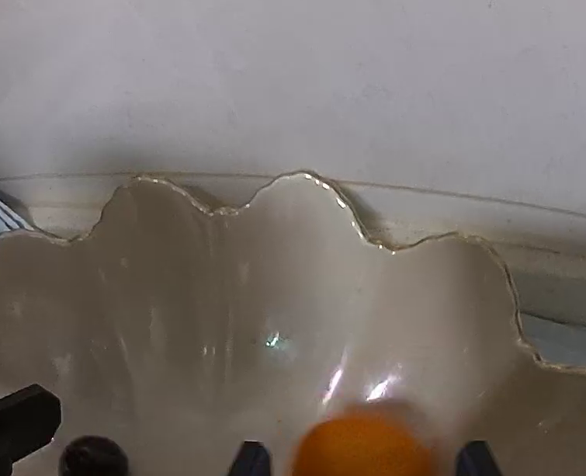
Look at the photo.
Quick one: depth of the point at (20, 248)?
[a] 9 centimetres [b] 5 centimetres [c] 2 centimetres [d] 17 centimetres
[d]
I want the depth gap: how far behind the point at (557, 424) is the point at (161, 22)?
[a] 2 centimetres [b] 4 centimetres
[b]
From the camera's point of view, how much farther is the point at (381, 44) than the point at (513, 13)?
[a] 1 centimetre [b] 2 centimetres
[b]
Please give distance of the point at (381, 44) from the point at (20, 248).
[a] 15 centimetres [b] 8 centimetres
[a]
